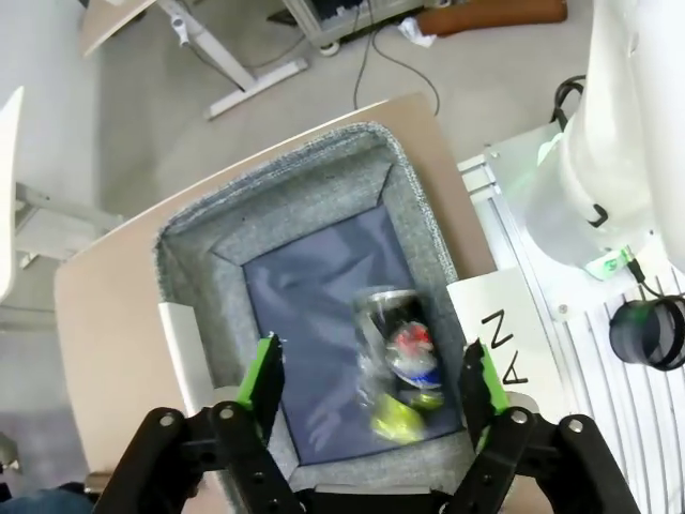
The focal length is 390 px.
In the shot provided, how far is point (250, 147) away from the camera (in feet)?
4.226

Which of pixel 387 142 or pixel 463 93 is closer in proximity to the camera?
pixel 387 142

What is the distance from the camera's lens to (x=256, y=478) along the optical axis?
7.6cm

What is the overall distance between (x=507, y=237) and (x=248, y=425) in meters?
0.395

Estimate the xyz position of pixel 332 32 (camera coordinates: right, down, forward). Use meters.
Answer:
(-0.064, -0.870, 1.189)

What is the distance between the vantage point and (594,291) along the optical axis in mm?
386

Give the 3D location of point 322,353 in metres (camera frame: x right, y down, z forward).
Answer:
(-0.024, 0.067, 0.332)

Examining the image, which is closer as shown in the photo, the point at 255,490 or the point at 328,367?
the point at 255,490

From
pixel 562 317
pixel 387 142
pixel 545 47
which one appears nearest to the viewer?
pixel 387 142

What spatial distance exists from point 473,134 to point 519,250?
2.737 ft

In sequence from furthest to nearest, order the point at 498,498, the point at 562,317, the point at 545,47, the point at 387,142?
the point at 545,47 > the point at 562,317 > the point at 387,142 > the point at 498,498

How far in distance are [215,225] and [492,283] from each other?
22.4cm

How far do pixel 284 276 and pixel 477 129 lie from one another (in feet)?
3.296

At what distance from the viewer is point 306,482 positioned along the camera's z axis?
0.312 m

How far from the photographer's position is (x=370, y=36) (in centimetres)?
125.3

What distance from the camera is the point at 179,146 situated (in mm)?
1380

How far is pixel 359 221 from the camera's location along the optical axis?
0.340 metres

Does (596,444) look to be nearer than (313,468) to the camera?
Yes

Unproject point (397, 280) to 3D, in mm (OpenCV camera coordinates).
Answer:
(40, 3, 324)

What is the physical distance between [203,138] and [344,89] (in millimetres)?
566

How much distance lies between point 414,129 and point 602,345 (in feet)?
1.078

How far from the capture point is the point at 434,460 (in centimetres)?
28.4

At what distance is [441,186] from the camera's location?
336 millimetres
